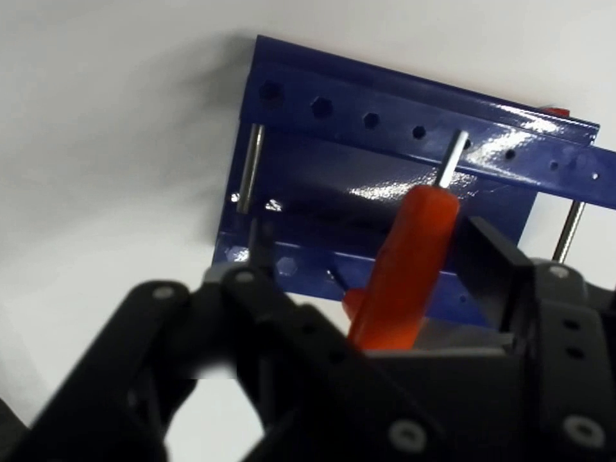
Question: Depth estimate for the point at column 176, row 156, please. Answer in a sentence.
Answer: Seen from the camera, the point at column 176, row 156 lies at a depth of 23.6 cm.

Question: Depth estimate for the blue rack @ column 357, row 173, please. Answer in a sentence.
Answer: Seen from the camera, the blue rack @ column 357, row 173 lies at a depth of 21.6 cm.

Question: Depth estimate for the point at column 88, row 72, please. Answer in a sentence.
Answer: Seen from the camera, the point at column 88, row 72 lies at a depth of 22.2 cm.

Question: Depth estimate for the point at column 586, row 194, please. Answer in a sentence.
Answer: Seen from the camera, the point at column 586, row 194 lies at a depth of 21.5 cm.

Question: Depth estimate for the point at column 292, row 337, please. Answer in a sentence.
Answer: Seen from the camera, the point at column 292, row 337 lies at a depth of 8.5 cm.

